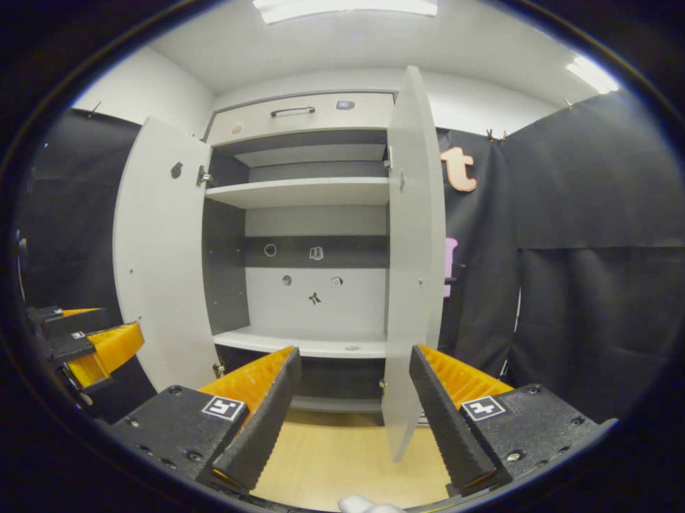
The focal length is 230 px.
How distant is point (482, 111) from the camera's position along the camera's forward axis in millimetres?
899

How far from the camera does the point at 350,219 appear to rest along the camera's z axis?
0.75m

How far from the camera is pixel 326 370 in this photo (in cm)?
70.1

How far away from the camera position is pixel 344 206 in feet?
2.48

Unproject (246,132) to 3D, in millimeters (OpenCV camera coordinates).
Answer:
(-247, -356, 465)

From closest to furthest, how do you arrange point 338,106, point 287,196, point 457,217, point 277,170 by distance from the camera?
point 338,106
point 287,196
point 277,170
point 457,217

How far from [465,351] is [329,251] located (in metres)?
0.90

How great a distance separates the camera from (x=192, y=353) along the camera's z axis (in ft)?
1.62

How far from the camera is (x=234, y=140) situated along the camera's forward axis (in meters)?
0.47

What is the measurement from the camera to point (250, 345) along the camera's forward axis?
56.0 cm

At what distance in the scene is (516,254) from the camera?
88.5cm

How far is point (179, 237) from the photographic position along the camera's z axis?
1.590 ft

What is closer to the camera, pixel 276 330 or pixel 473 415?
pixel 473 415

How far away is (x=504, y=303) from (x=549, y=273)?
0.31 metres

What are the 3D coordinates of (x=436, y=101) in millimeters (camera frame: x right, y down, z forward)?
(522, -1022, 944)

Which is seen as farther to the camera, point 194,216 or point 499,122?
point 499,122

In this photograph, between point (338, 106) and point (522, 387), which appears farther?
point (338, 106)

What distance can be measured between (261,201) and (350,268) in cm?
38.0

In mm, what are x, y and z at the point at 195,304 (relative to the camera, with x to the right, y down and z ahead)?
(-419, 151, 542)

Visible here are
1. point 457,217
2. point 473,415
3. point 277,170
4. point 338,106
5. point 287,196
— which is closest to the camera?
point 473,415

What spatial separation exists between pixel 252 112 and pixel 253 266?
0.59 m

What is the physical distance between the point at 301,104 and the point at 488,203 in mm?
941

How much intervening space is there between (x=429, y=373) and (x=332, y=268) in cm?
67.5
